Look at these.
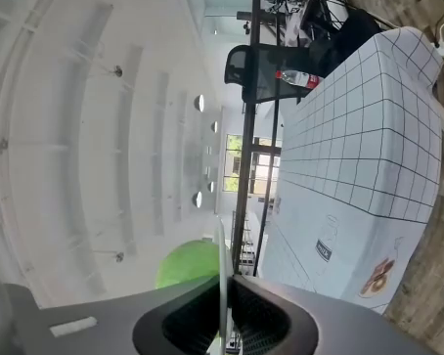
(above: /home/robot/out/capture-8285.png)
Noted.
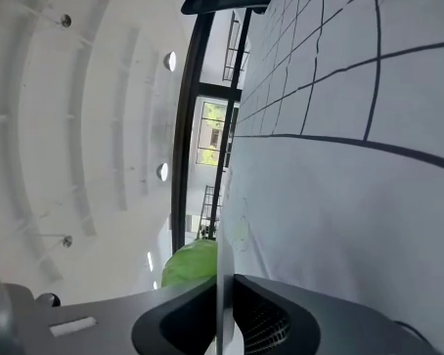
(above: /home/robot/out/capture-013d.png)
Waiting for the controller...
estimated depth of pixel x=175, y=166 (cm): 73.1
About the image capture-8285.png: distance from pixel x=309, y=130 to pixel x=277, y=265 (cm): 73.7
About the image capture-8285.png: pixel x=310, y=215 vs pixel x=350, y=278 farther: pixel x=310, y=215
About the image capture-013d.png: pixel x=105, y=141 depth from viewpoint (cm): 312.9
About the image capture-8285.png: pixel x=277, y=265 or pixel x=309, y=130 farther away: pixel x=277, y=265
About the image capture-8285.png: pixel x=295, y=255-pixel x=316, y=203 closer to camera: pixel x=316, y=203
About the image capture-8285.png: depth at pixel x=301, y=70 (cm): 58.2
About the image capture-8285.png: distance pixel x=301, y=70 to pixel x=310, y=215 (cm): 66.4
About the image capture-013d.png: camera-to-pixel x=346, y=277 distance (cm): 5.1
